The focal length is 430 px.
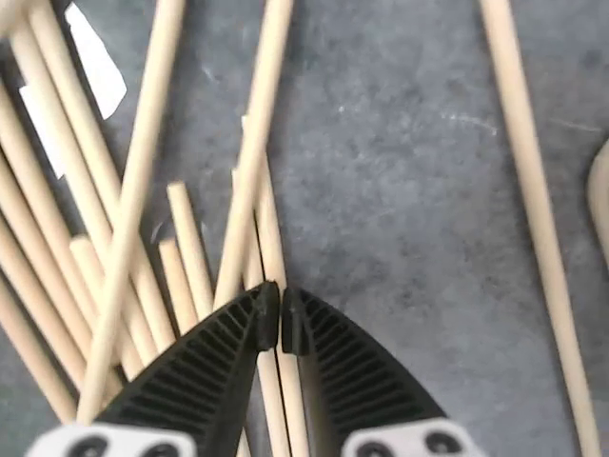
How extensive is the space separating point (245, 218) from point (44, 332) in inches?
2.74

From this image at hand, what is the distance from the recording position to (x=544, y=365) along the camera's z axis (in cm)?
13.9

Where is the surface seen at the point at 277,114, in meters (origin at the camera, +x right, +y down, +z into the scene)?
(-0.006, -0.028, 0.110)

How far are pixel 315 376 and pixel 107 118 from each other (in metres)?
0.080

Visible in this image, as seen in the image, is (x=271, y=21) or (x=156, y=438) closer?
(x=156, y=438)

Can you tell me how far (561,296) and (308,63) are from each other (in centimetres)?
9.9

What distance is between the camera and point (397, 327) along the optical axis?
0.133m

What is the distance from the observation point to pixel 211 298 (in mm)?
128

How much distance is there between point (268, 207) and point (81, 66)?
0.187ft

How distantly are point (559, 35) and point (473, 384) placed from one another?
0.104 meters

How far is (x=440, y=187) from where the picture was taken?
4.64 inches

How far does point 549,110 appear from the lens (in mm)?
111

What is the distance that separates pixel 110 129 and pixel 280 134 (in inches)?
1.70

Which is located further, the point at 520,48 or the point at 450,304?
the point at 450,304

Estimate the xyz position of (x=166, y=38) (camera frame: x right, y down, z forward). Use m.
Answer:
(-0.031, -0.043, 0.101)

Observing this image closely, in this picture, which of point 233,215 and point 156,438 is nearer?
point 156,438

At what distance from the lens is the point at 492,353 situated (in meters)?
0.137

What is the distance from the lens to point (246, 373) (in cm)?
10.2

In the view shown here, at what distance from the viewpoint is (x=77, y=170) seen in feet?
0.369

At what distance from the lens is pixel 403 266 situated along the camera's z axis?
0.126 metres

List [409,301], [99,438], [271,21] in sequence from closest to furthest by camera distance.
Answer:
[99,438] < [271,21] < [409,301]

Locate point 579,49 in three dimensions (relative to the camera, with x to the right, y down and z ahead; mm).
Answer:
(69, -43, 106)

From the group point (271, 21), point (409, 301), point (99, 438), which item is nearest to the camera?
point (99, 438)
